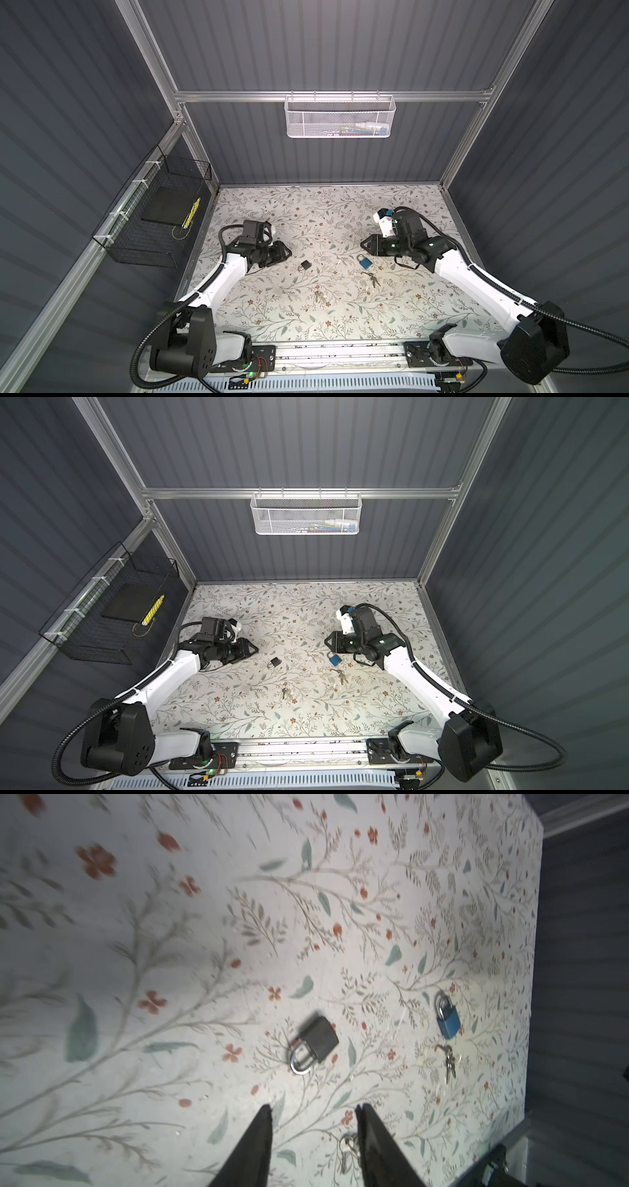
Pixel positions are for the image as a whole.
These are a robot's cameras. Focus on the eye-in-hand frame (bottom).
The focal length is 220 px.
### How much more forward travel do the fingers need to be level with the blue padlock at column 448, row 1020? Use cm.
20.4 centimetres.

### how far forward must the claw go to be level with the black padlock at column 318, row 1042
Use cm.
9.7 centimetres.

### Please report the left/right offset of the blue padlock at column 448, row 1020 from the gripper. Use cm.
19.7 centimetres right.

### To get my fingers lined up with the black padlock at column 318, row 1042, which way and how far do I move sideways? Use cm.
0.5 centimetres right.

